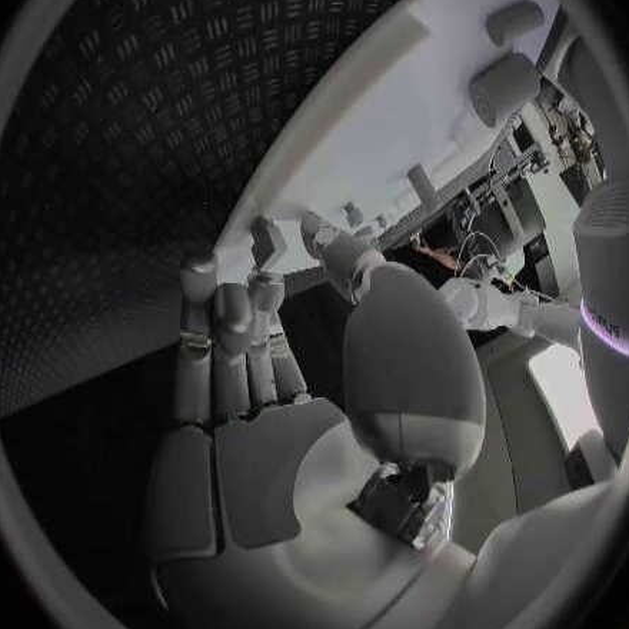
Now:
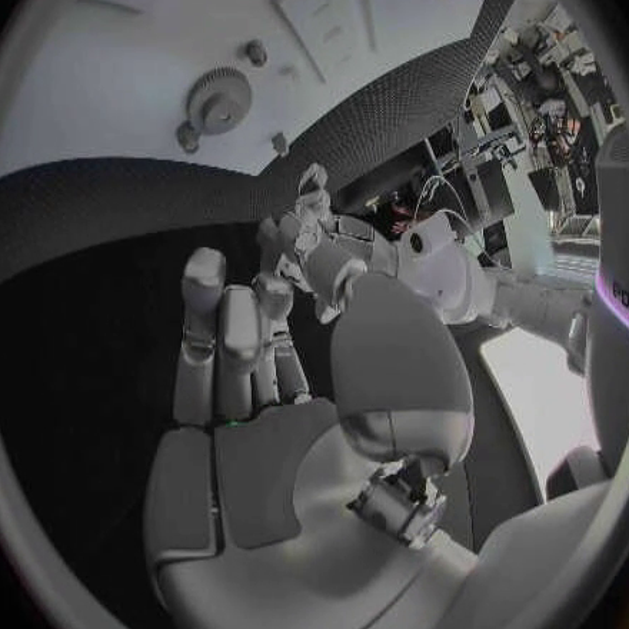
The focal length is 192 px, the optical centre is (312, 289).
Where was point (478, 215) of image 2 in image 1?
[512, 236]
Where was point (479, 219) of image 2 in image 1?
[513, 240]
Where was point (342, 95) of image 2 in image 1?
[410, 209]
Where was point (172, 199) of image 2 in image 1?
[304, 280]
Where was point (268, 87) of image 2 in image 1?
[377, 225]
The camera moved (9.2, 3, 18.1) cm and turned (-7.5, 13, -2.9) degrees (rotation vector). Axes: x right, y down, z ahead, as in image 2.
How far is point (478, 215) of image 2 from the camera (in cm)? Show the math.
Same point in image 1: (512, 236)
Lens distortion: too large to triangulate
Depth ≈ 91.3 cm
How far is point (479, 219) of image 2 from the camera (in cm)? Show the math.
Same point in image 1: (513, 240)
Lens distortion: too large to triangulate
Depth ≈ 90.1 cm
